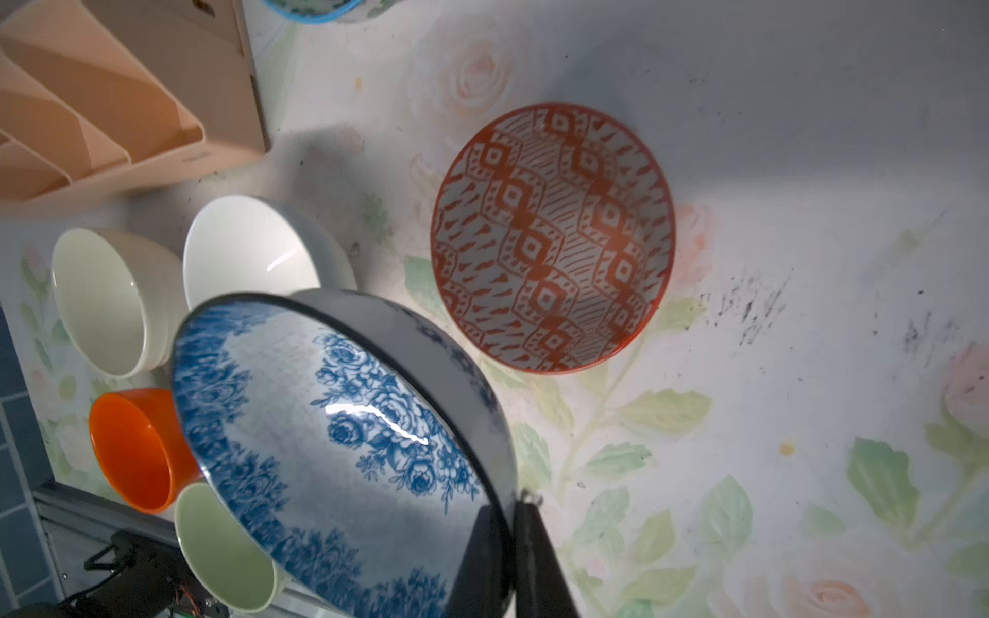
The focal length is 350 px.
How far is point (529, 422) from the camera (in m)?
0.251
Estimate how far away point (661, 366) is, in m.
0.216
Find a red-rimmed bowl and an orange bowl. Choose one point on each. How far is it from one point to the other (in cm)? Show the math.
Red-rimmed bowl: pixel (554, 230), depth ≈ 20.1 cm
Orange bowl: pixel (149, 466), depth ≈ 35.1 cm
Difference across the image ≈ 43.0 cm
Depth difference = 35.1 − 20.1 = 15.0 cm
Total distance = √(difference across the image² + depth difference²) = √(43.0² + 15.0²) = 45.5 cm
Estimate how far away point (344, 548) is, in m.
0.137
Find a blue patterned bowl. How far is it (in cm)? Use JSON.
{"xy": [348, 436], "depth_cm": 14.5}
